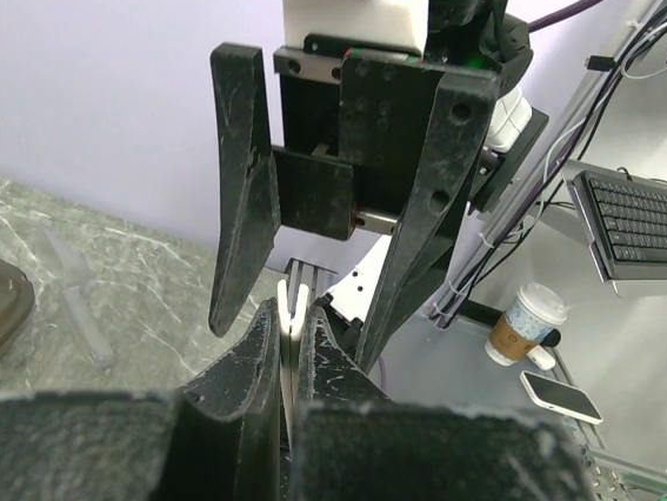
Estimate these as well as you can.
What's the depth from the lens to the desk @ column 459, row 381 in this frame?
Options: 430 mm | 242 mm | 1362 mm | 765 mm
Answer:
765 mm
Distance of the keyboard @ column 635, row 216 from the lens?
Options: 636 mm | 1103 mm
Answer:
636 mm
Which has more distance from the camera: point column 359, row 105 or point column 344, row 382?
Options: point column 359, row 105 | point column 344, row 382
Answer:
point column 359, row 105
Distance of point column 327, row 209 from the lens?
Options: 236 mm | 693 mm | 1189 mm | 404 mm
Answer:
236 mm
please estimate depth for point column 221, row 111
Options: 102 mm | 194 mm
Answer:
194 mm
